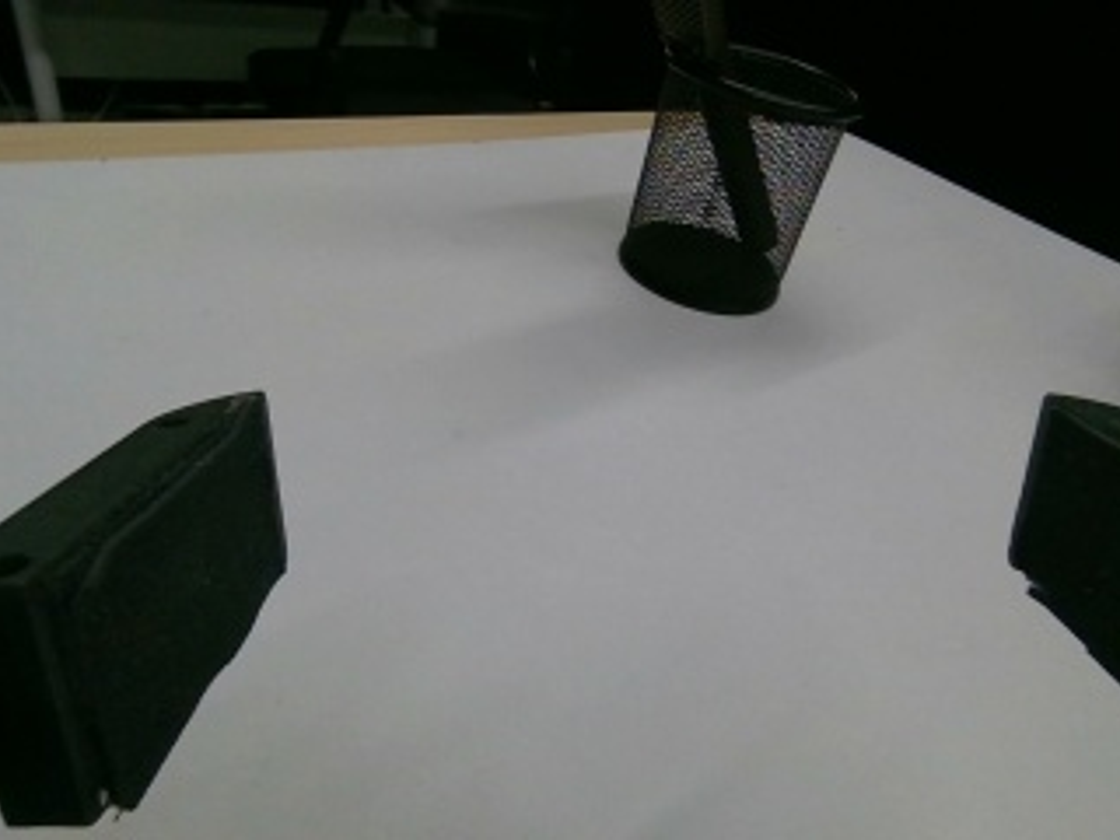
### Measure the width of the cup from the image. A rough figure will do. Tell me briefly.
Just about 7 cm.

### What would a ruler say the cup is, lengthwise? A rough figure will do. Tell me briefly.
Probably 13 cm.

